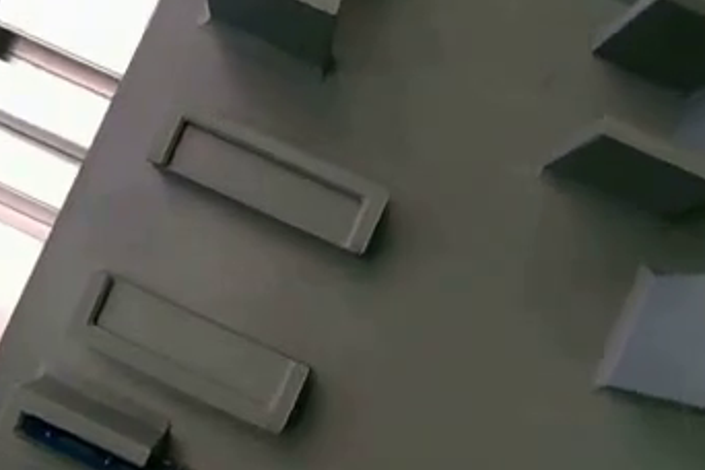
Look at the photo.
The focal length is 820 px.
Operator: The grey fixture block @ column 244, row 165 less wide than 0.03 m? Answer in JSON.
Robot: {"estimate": true}
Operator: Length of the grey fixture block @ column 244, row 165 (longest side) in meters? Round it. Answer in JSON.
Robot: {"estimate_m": 0.06}
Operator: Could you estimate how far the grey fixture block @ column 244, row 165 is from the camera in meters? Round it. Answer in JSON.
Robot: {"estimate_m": 0.20}
